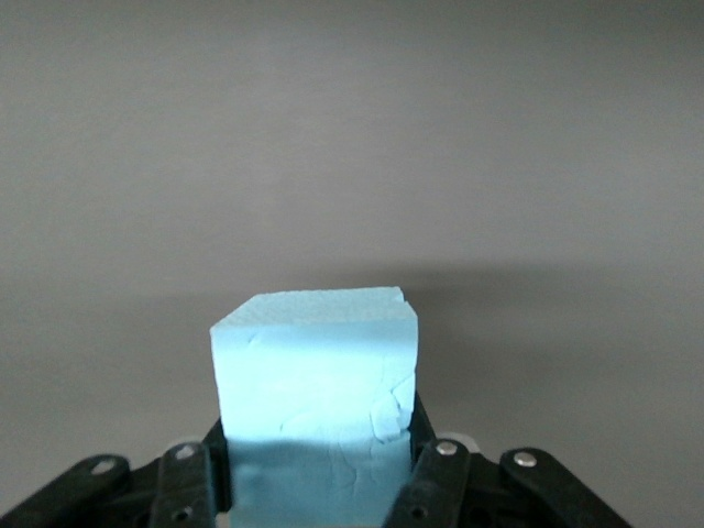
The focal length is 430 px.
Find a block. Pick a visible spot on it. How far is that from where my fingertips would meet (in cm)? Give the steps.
Where the fingertips would meet: pixel (328, 429), depth ~ 16.4 cm
Block: pixel (316, 365), depth ~ 12.1 cm
Forward = object depth - fingertip depth = 12.1 - 16.4 = -4.3 cm
Right of the fingertips ~ -0.1 cm
Down from the fingertips ~ -3.5 cm
Straight-line distance = sqrt(forward**2 + right**2 + down**2) = sqrt((-4.3)**2 + (-0.1)**2 + (-3.5)**2) = 5.5 cm
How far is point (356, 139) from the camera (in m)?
0.285
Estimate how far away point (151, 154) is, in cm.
28.9
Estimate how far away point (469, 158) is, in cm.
28.6
